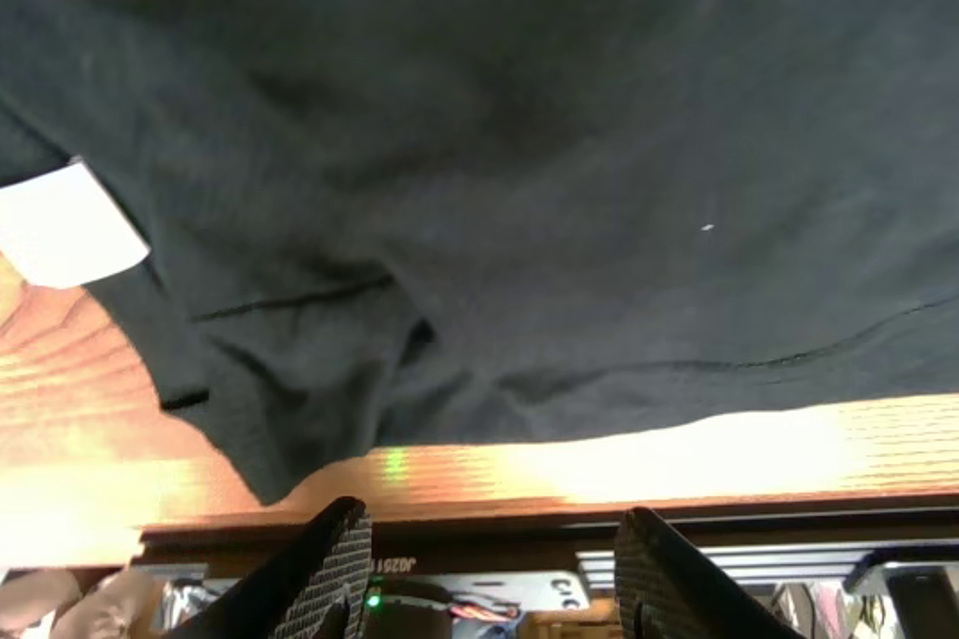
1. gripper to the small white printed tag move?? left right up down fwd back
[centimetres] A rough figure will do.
11 cm to the left, 3 cm up and 7 cm forward to get there.
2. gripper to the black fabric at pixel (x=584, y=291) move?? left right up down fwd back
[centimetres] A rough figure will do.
2 cm to the right, 1 cm up and 7 cm forward to get there.
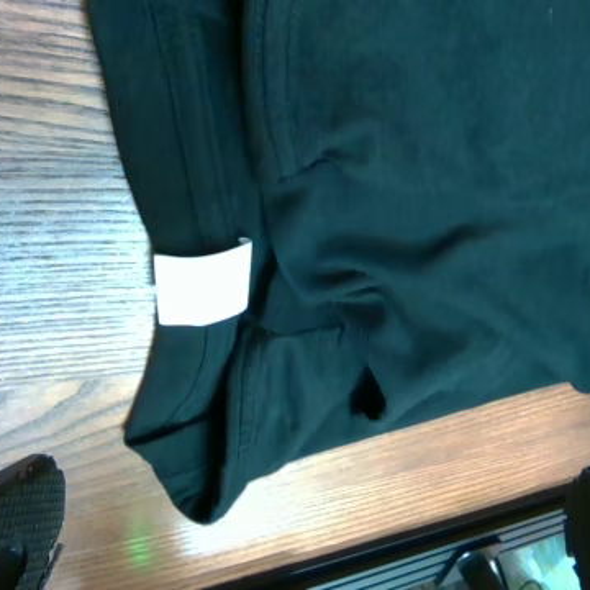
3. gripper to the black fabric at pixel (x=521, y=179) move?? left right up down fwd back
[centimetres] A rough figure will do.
7 cm to the right, 3 cm up and 12 cm forward to get there.
